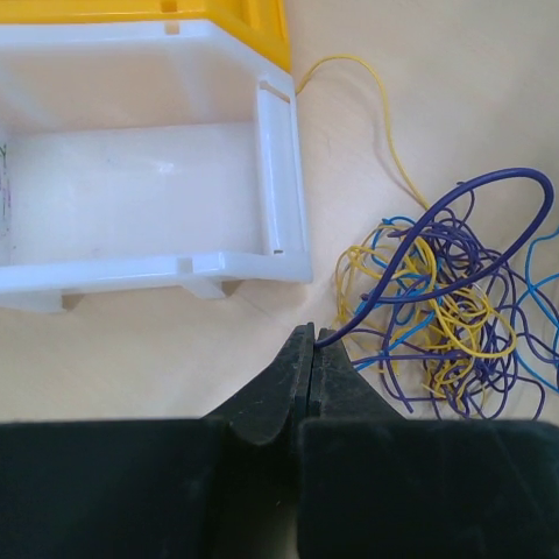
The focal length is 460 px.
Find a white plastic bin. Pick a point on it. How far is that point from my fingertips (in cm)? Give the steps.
Where the fingertips would meet: at (317, 335), depth ≈ 14.9 cm
White plastic bin: at (128, 150), depth ≈ 27.1 cm
Ahead = object depth − fingertip depth = 27.1 − 14.9 = 12.2 cm
Right of the fingertips ≈ -11.8 cm
Down from the fingertips ≈ -9.7 cm
Total distance = √(ahead² + right² + down²) = √(12.2² + (-11.8)² + (-9.7)²) = 19.5 cm
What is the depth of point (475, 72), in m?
0.311
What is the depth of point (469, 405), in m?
0.272
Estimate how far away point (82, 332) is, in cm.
25.8
